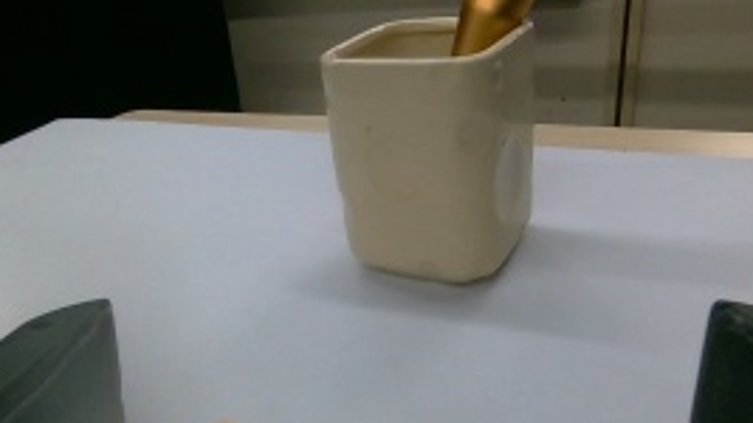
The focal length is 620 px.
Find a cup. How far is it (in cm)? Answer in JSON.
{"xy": [430, 108], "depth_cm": 24.9}
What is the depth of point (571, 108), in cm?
146.8
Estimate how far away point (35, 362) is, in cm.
7.2
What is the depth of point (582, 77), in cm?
141.7
